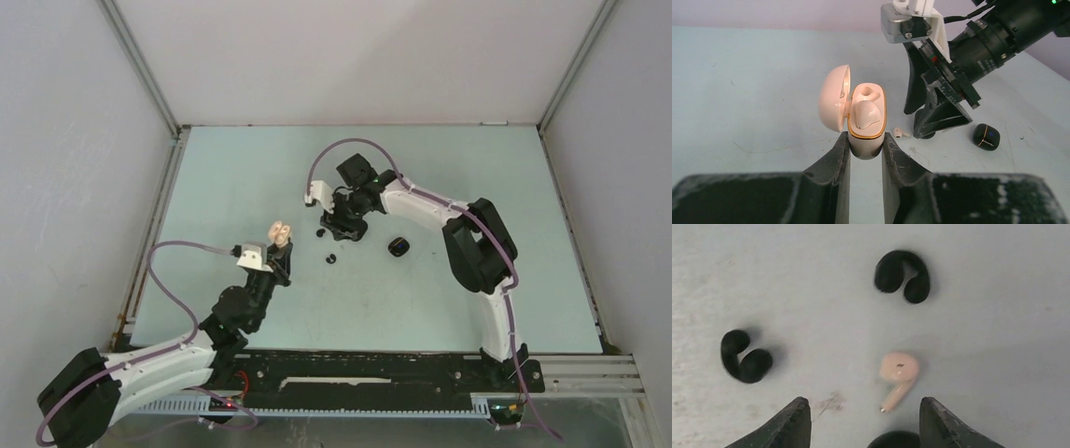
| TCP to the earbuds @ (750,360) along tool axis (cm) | 3.3 |
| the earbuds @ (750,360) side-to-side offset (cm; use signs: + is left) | 5.2 |
